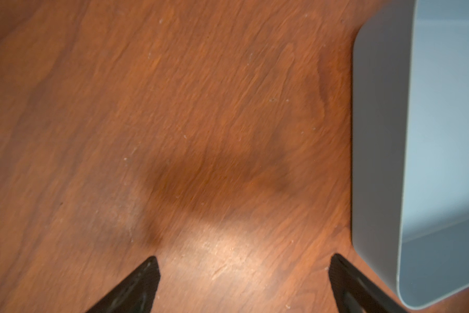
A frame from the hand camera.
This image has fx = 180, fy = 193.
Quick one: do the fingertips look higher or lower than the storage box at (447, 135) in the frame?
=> In the frame, the fingertips appear lower than the storage box at (447, 135).
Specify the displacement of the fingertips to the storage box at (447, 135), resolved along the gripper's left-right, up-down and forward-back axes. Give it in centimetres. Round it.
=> 17 centimeters right, 4 centimeters up and 8 centimeters forward, gripper frame.
